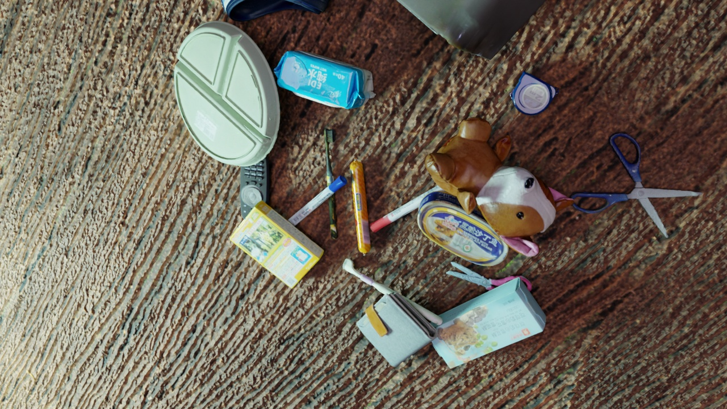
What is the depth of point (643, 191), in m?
0.734
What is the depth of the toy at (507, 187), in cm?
72.9
